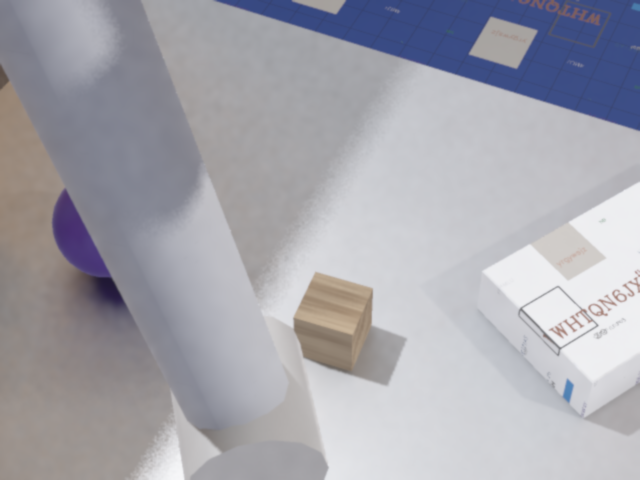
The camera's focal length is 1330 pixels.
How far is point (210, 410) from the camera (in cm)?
51.7
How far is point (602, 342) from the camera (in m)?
0.750
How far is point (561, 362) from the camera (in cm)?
75.2
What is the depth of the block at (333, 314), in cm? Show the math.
Physical span ≈ 5.0 cm
Endpoints: (320, 361), (344, 280)
Span in pixels = sqrt((344 - 320)^2 + (361 - 280)^2) = 84 px
Distance = focal length * physical span / span in pixels = 1330 * 5.0 / 84 = 79.2 cm
